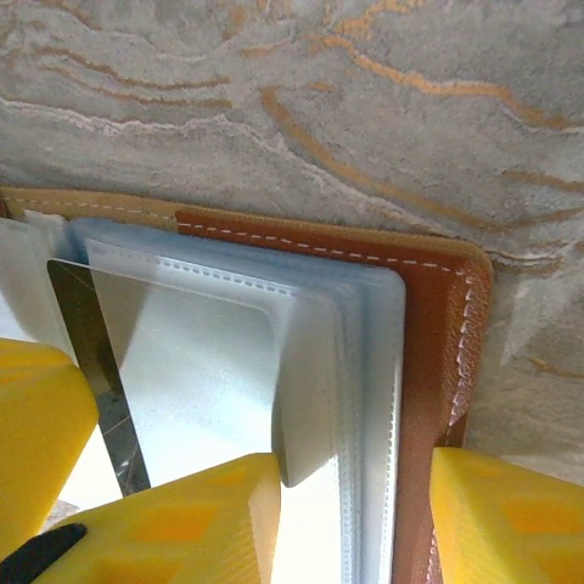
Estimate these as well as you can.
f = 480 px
Measured against the claw, the leather near (444, 273) lies right.
The up/down move of the end effector in its own frame that lines it up with the leather near (444, 273) is 43 millimeters up.
